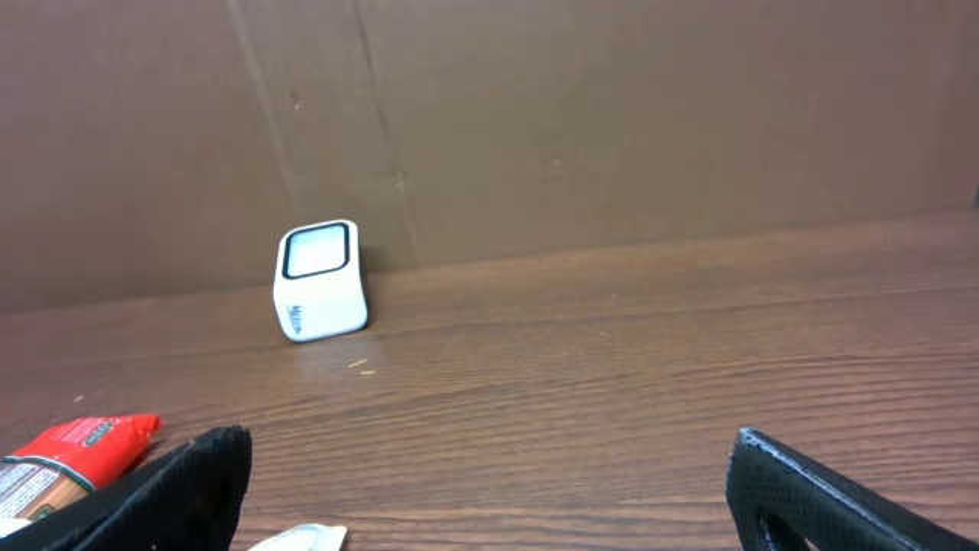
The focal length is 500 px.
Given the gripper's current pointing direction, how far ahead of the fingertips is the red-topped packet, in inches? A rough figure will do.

Depth-wise, along the approach, the red-topped packet lies in front of the fingers by 8 inches.

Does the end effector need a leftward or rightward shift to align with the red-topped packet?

Relative to my fingers, the red-topped packet is on my left.

